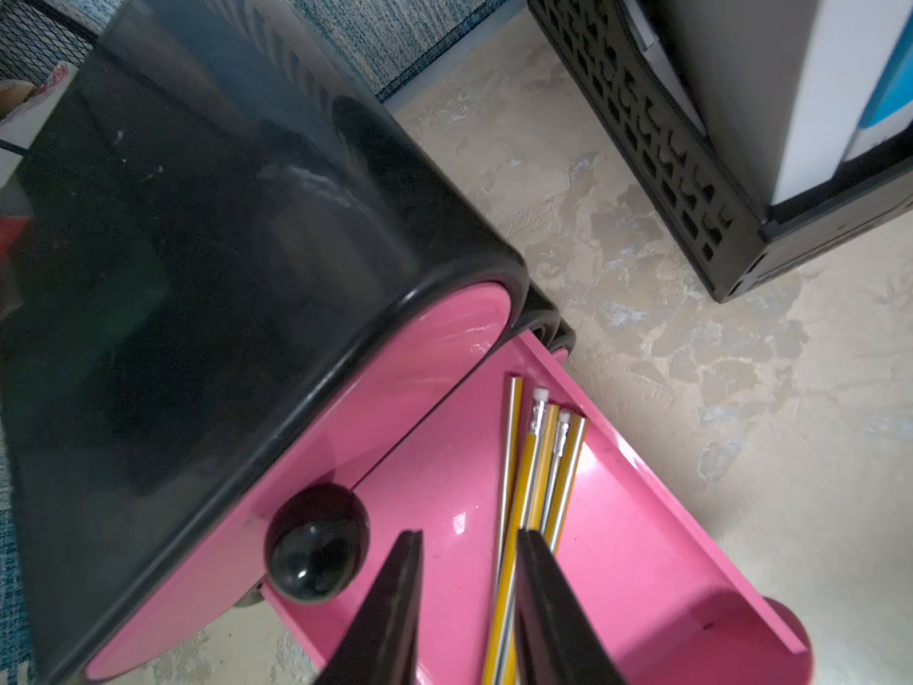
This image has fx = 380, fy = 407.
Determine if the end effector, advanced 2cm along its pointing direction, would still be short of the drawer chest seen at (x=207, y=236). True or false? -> true
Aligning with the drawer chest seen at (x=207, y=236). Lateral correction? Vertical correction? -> left by 7.7cm, up by 6.1cm
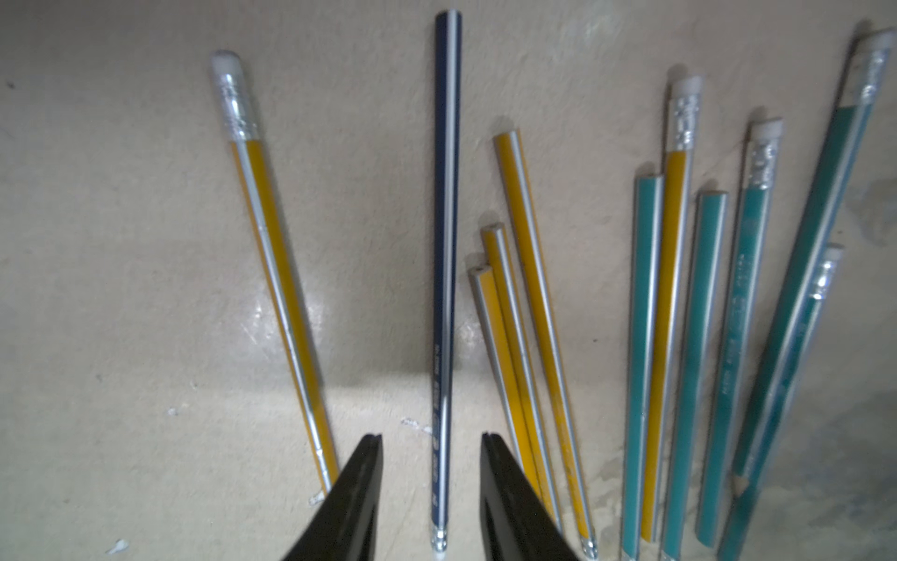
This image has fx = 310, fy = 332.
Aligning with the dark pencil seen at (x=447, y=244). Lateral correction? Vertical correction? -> right by 0.3cm, up by 5.3cm
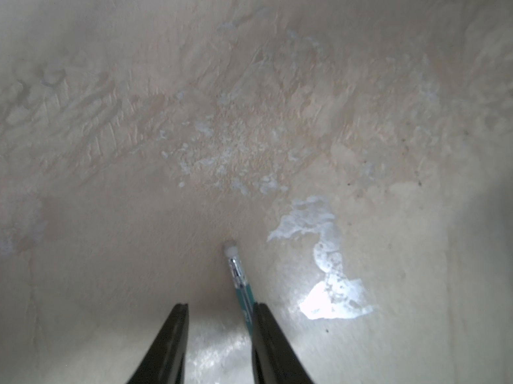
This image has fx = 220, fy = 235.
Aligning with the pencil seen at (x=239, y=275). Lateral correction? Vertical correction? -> right by 0.7cm, up by 1.2cm
